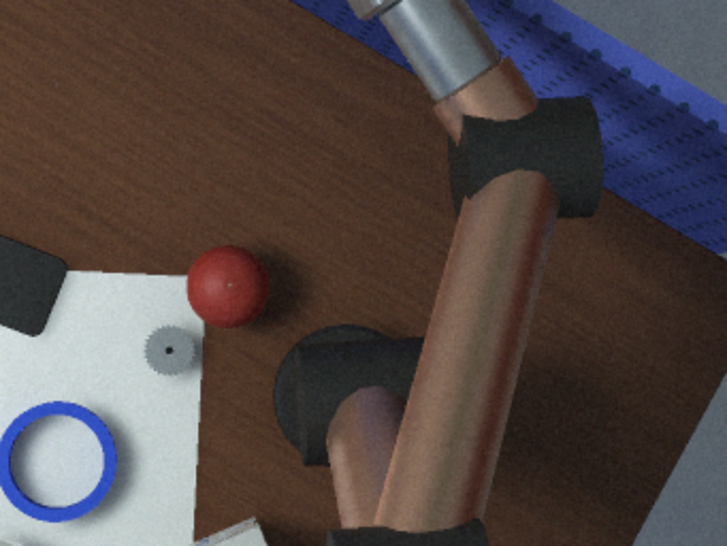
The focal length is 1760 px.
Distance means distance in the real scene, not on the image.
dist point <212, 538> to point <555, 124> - 0.44 m
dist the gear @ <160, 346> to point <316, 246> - 0.15 m
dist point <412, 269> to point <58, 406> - 0.31 m
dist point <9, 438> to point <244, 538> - 0.21 m
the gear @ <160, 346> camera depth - 1.44 m
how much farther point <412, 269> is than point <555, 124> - 0.21 m
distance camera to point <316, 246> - 1.47 m
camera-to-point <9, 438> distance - 1.41 m
